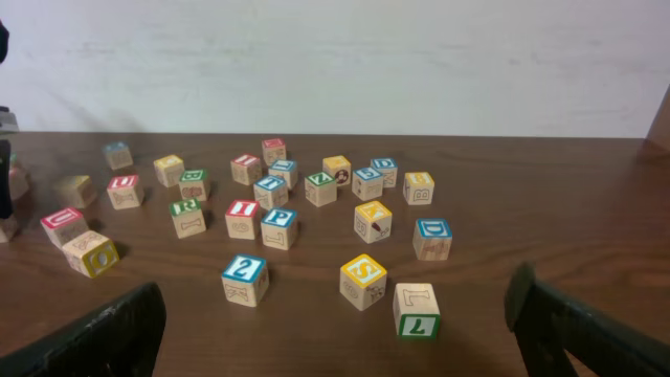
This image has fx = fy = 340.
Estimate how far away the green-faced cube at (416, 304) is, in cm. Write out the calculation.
True size ≈ 4.1 cm
Endpoints: (416, 284), (416, 338)
Size in the image = 338 − 284 = 54 px
Depth = focal length × true size / size in the image = 340 × 4.1 / 54 = 25.8 cm
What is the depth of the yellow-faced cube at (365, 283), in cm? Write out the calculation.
True size ≈ 4.1 cm
Endpoints: (346, 264), (380, 298)
Size in the image = √((380 − 346)² + (298 − 264)²) = 48 px
Depth = focal length × true size / size in the image = 340 × 4.1 / 48 = 29.0 cm
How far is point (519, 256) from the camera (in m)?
0.341
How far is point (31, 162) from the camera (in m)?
0.530
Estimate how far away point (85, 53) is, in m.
0.551
